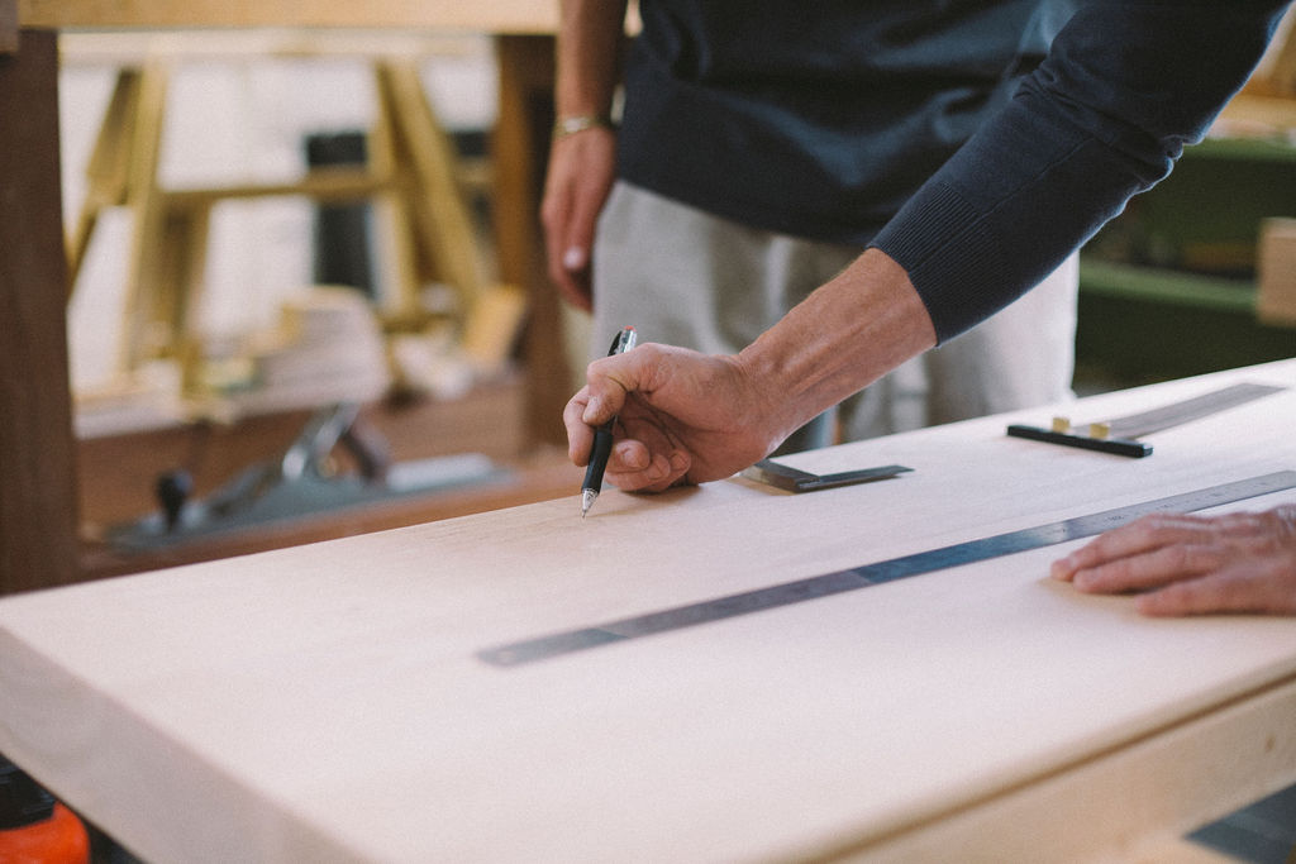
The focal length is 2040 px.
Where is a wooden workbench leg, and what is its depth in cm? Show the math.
Position in the image: (527, 223)
Endpoints: (515, 37), (546, 440)
Size in the image = √((546 − 515)² + (440 − 37)²) = 404 px
Real size ≈ 54.1 cm
Distance from the camera = focal length × real size ÷ size in the image = 2040 × 54.1 ÷ 404 = 273.2 cm
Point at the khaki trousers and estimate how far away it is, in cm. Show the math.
Position in the image: (772, 276)
Endpoints: (594, 257), (1068, 385)
Size in the image = √((1068 − 594)² + (385 − 257)²) = 491 px
Real size ≈ 40.4 cm
Distance from the camera = focal length × real size ÷ size in the image = 2040 × 40.4 ÷ 491 = 167.9 cm
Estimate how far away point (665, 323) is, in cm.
165.4
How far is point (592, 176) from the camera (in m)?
1.730
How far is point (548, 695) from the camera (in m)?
1.055
